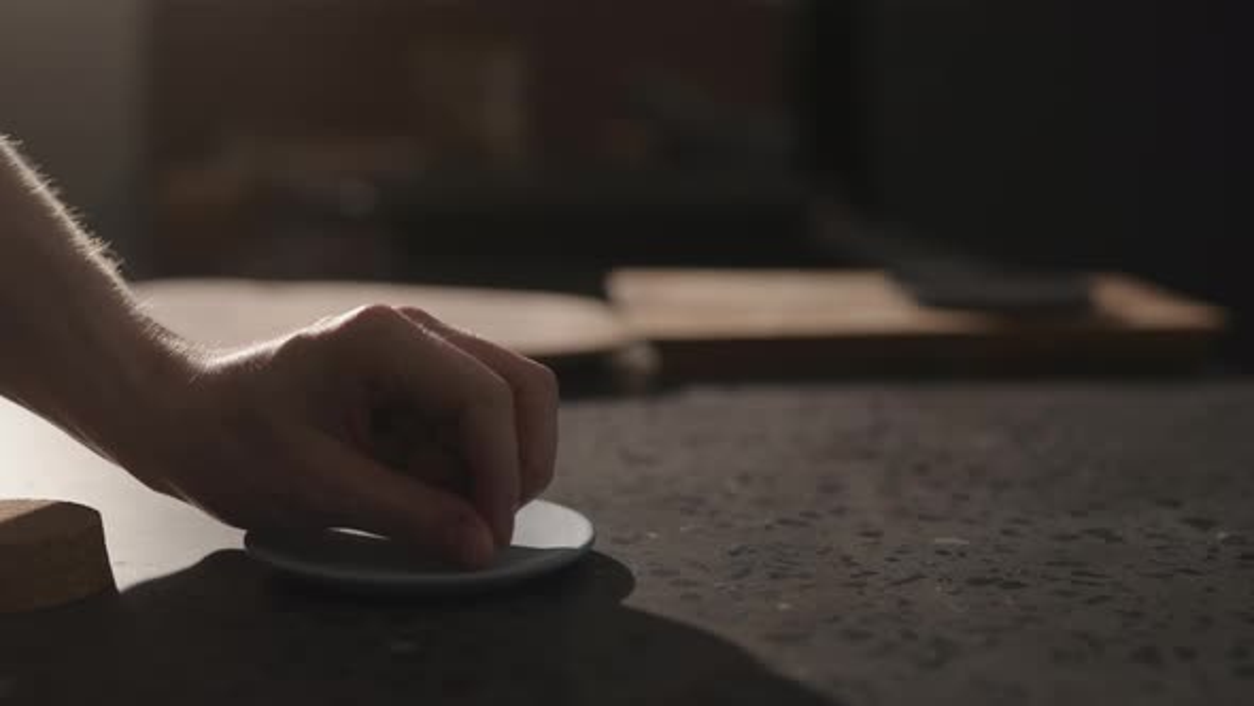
1. Sanity check: how long is the blurred wooden board located at x=893, y=326 really?
0.349 m, roughly.
2. What size is the white plate on dark surface along its longest edge?
It's about 0.110 m long.
3. What's the range from the camera to the white plate on dark surface?
About 0.637 m.
4. What depth does the camera see the blurred wooden board located at x=893, y=326 at?
The depth is 1.159 m.
